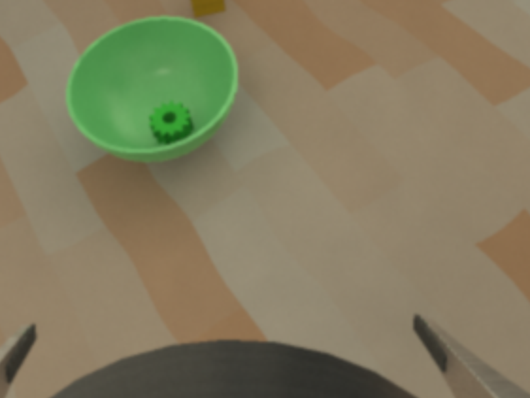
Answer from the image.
the bowl near (150, 78) → the surface at (52, 302) length: 185 millimeters
depth separation the surface at (42, 368) to the bowl near (150, 78): 91 millimeters
the gear near (168, 120) range from camera: 404 millimeters
d(the surface at (25, 108), the gear near (168, 120)): 127 millimeters
depth reading for the surface at (25, 108): 432 millimeters
the surface at (299, 125) camera range: 414 millimeters
